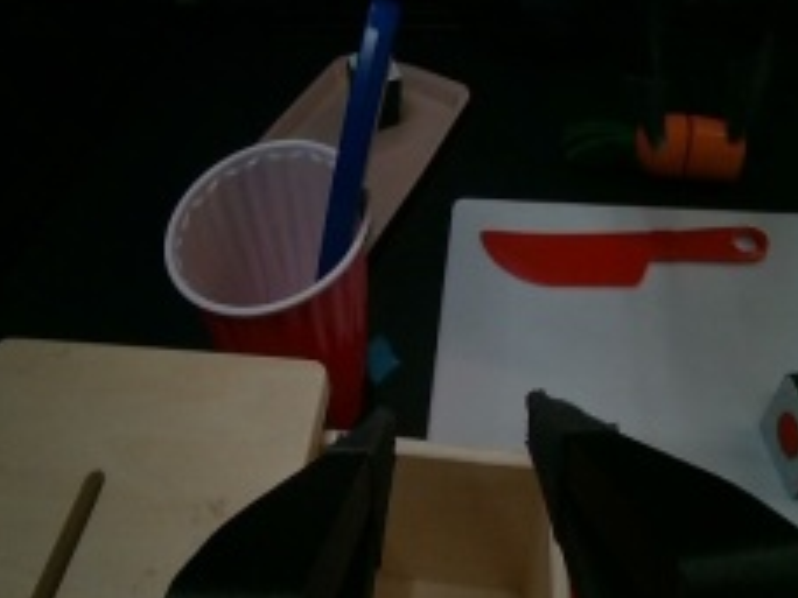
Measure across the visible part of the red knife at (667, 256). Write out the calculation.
Real size ≈ 17.7 cm
Endpoints: (495, 259), (765, 255)
Size in the image = √((765 - 495)² + (259 - 255)²) = 270 px
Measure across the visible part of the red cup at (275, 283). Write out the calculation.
Real size ≈ 8.1 cm
Endpoints: (172, 280), (364, 286)
Size in the image = √((364 - 172)² + (286 - 280)²) = 192 px
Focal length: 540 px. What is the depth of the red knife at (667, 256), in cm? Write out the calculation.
Depth = focal length · real size / size in the image = 540 · 17.7 / 270 = 35.4 cm
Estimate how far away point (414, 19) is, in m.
0.545
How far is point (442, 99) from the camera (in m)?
0.471
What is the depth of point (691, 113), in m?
0.448
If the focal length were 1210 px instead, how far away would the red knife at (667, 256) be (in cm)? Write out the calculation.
Depth = focal length · real size / size in the image = 1210 · 17.7 / 270 = 79.3 cm
